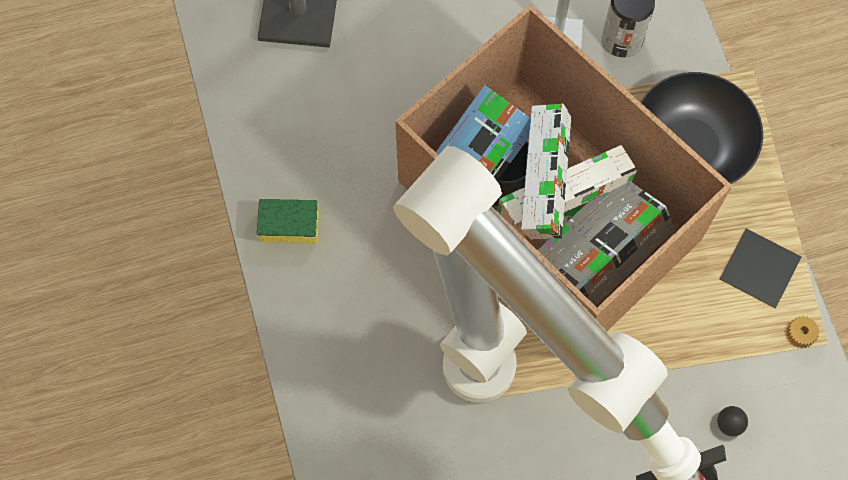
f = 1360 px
- Please report the distance between the lens and the bowl at pixel x=710, y=120. Use m. Return JSON.
- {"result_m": 2.08}
- If I'm looking through this camera, how far away is the ball at pixel x=732, y=421? Use m. Return JSON.
- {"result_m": 1.89}
- what depth is the box at pixel x=490, y=132 at
Use m. Return JSON.
- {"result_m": 1.88}
- Find the distance between the gear at pixel x=804, y=326 and the camera. Use m. Return JSON.
- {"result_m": 1.96}
- Work out how far the surface at x=630, y=429 is from the camera's viewpoint. Use m. Return JSON.
- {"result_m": 1.58}
- Pick the farther one: the surface at x=289, y=246 or the surface at x=785, y=134. Return JSON.
- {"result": "surface at x=785, y=134"}
- How far away does the surface at x=1, y=35 sit from the point where this was shot? Use m. Return JSON.
- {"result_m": 2.91}
- Estimate depth: the surface at x=516, y=185. Use m. Return JSON.
- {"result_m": 1.96}
